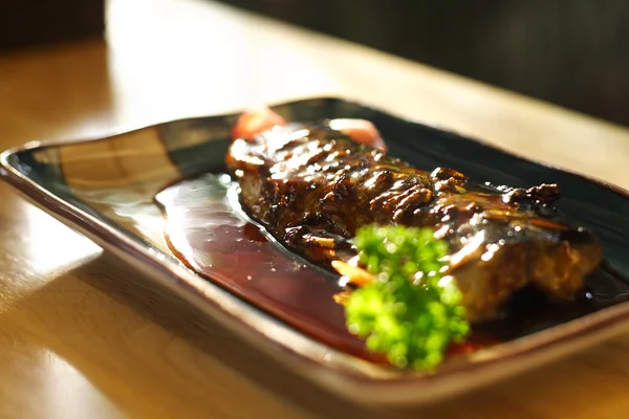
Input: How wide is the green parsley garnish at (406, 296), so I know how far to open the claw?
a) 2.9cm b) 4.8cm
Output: b
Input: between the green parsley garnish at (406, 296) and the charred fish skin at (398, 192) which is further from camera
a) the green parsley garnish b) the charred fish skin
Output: b
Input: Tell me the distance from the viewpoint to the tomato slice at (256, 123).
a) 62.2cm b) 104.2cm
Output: a
